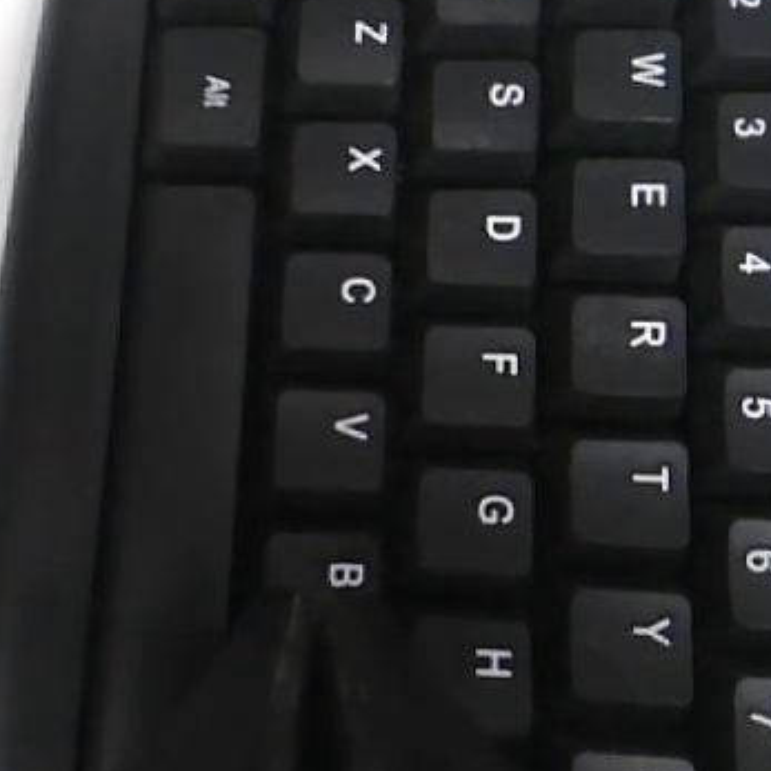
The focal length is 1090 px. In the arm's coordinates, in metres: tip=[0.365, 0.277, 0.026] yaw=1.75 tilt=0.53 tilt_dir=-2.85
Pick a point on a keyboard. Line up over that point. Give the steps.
Keyboard: at (527, 287)
Going straight down, the gripper lands at: (318, 714)
Offset right in the image: about 0.026 m
Offset up in the image: about 0.056 m
Image right, in the arm's axes = (cos(yaw), sin(yaw)) = (cos(1.75), sin(1.75)) = (-0.178, 0.984)
Image up, in the arm's axes = (-sin(yaw), cos(yaw)) = (-0.984, -0.178)
Move = offset right * image right + offset up * image up = 0.026 * (-0.178, 0.984) + 0.056 * (-0.984, -0.178) = (-0.060, 0.016) m
Goal = tip + move = (0.365, 0.277) + (-0.060, 0.016) = (0.305, 0.293) m
Length of the move = sqrt((-0.060)^2 + 0.016^2) = 0.062 m
Lined up before the move (within 0.02 m)? 0.062 >= 0.02, so no
